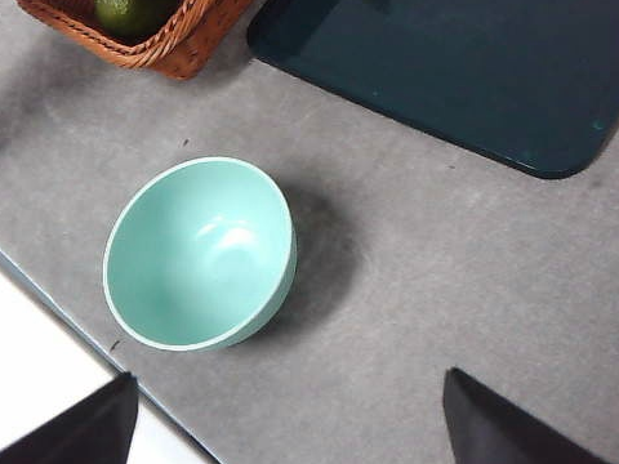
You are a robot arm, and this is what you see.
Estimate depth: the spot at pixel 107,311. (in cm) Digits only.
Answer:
40.2
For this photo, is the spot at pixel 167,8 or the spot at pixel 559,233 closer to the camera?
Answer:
spot at pixel 559,233
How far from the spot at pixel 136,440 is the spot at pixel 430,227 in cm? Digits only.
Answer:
22.2
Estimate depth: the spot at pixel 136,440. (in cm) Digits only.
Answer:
35.3
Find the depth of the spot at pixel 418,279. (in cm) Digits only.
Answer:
34.2
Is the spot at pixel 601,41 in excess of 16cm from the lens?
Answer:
Yes.
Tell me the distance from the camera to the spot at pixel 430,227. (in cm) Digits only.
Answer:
35.3
